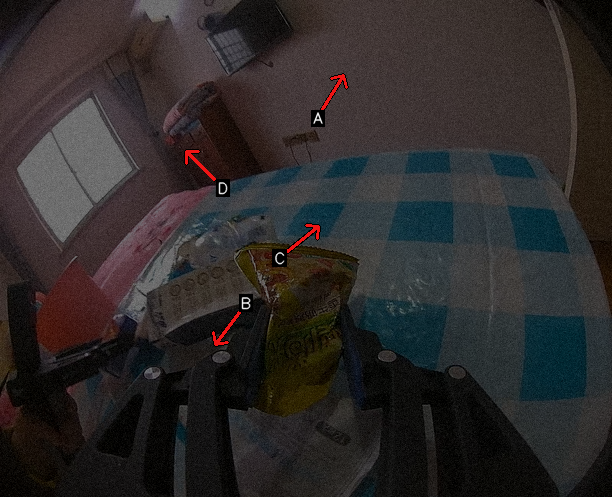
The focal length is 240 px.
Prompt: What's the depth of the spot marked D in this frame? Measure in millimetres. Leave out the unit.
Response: 2099

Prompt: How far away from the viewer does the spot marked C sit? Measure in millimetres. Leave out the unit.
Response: 241

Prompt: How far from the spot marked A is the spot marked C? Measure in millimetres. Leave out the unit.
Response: 1265

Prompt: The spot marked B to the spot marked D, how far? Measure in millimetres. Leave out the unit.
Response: 2554

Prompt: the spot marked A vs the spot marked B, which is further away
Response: spot marked A

